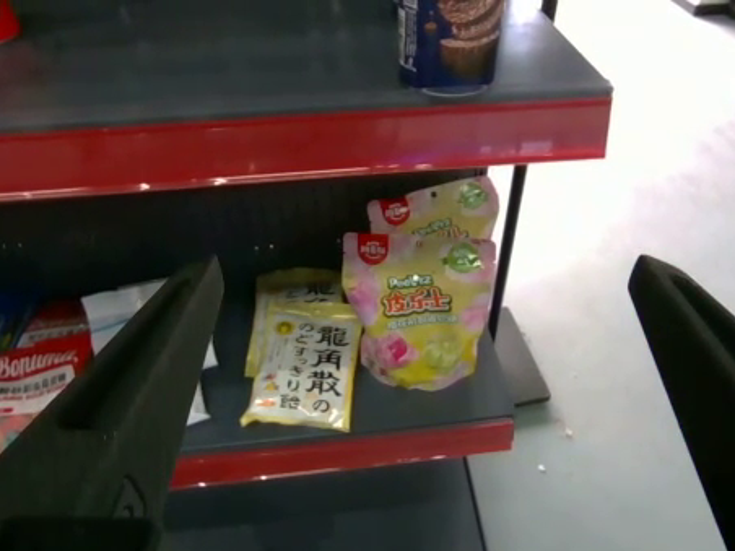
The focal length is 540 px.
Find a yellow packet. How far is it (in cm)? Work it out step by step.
Position in the image: (313, 330)
Endpoints: (264, 360), (353, 371)
Size in the image = √((353 - 264)² + (371 - 360)²) = 90 px
Physical size ≈ 11.8 cm
Depth = focal length · physical size / size in the image = 540 · 11.8 / 90 = 70.8 cm
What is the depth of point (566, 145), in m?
0.363
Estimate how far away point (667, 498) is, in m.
1.186
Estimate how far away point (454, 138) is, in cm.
35.1
